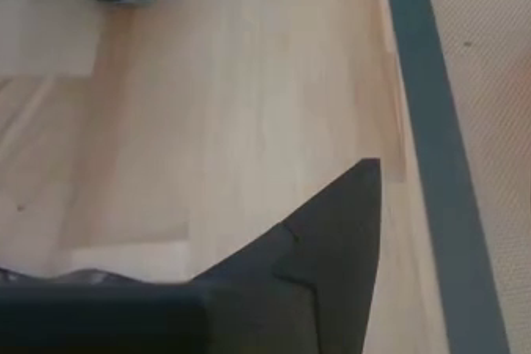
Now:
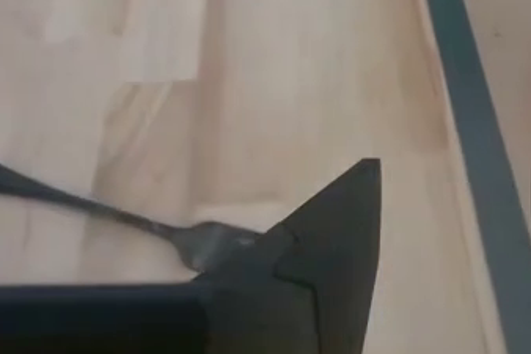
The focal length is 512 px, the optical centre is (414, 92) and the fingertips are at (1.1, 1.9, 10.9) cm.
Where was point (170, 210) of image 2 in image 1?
[32, 255]
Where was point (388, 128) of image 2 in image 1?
[332, 152]
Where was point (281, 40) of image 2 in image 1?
[208, 31]
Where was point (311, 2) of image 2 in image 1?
out of view
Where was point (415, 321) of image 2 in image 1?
out of view
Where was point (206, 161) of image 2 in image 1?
[92, 185]
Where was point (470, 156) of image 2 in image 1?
[430, 184]
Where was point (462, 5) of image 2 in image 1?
[429, 6]
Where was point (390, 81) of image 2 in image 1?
[338, 91]
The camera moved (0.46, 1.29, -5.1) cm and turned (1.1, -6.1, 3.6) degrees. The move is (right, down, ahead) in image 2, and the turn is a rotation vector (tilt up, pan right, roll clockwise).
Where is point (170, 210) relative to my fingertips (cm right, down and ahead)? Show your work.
Match in image 1: (32, 255)
Lens distortion: small
Corrected for the turn = (32, 255) rotated by (-1.1, 6.1, -3.6) degrees = (119, 275)
Parallax in y = 275 - 210 = 65 px
Pixels from centre = 275 - 92 = 183 px
Depth = (focal length * move down - pixels from centre * move ahead) / parallax = (512 * 1.29 - 183 * (-5.1)) / 65 = (660.48 - (-933.3)) / 65 = 1593.78 / 65 = 24.5 cm
Right of the camera = (x - centre x) * depth / focal length = (170 - 414) * 24.5 / 512 = -11.7 cm
Down from the camera = (y - centre y) * depth / focal length = (210 - 92) * 24.5 / 512 = 5.6 cm
Offset = (right, down, depth) - fingertips = (-11.7, 5.6, 24.5) - (1.1, 1.9, 10.9) = (-12.8, 3.7, 13.6) cm
Between the fingers? no
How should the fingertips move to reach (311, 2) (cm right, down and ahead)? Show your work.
Match in image 1: out of view, so can't triangulate
Depth by eye ≈ 33.6 cm
Right of the camera = (x - centre x) * depth / focal length = (311 - 414) * 33.6 / 512 = -6.8 cm
Down from the camera = (y - centre y) * depth / focal length = (2 - 92) * 33.6 / 512 = -5.9 cm
Offset = (right, down, depth) - fingertips = (-6.8, -5.9, 33.6) - (1.1, 1.9, 10.9) = (-7.9, -7.8, 22.7) cm
Between the fingers? no
